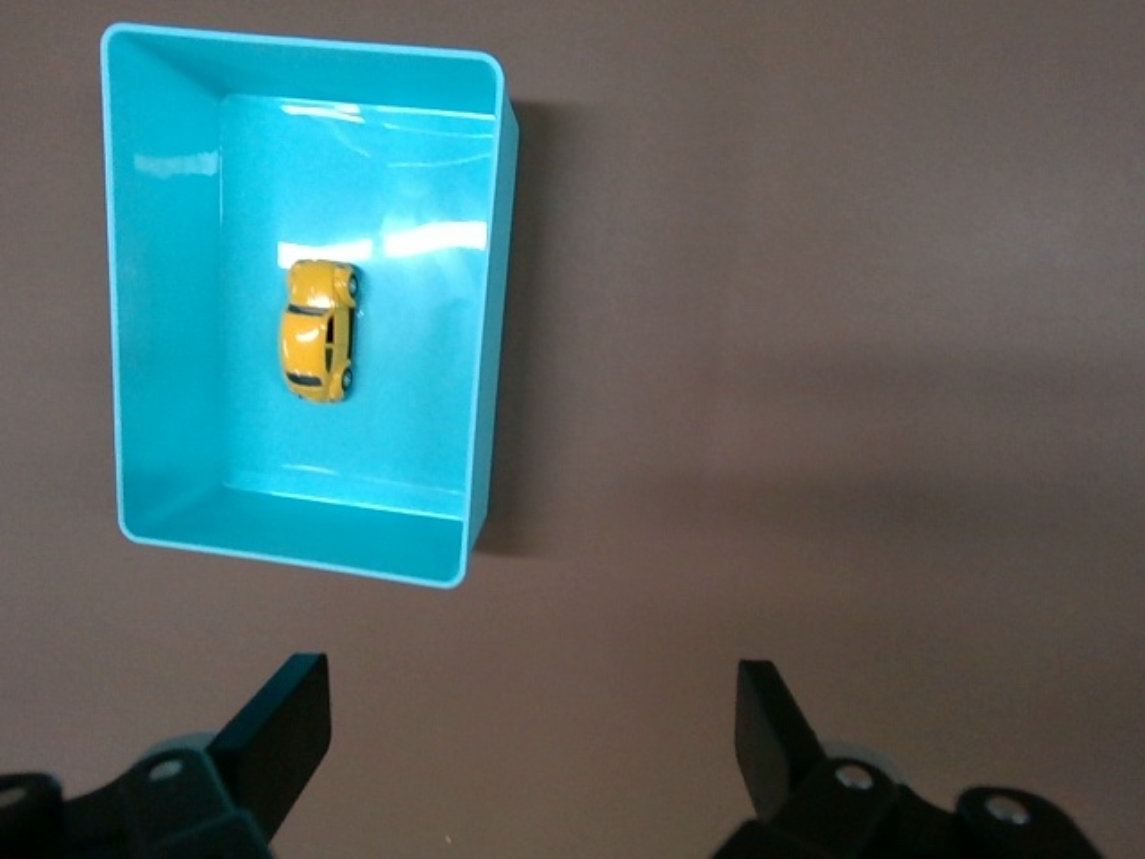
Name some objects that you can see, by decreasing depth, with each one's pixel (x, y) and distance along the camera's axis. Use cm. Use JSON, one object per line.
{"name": "blue plastic bin", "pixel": [231, 160], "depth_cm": 50.4}
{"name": "yellow toy car", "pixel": [317, 328], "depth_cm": 48.8}

